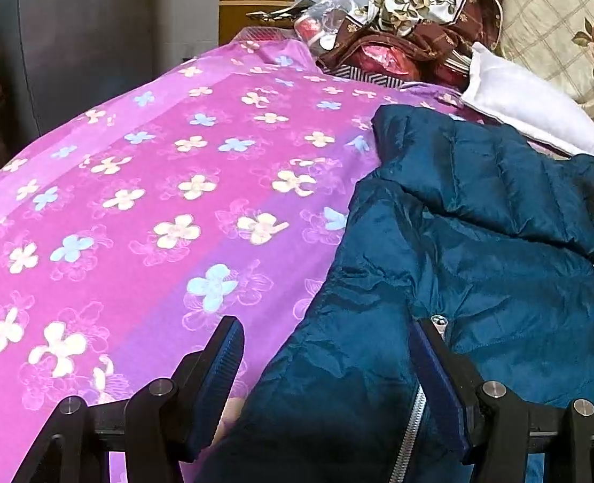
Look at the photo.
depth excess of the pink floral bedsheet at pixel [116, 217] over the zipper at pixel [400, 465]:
5.9 inches
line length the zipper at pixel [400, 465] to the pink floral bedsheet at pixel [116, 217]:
11.3 inches
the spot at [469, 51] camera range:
26.6 inches
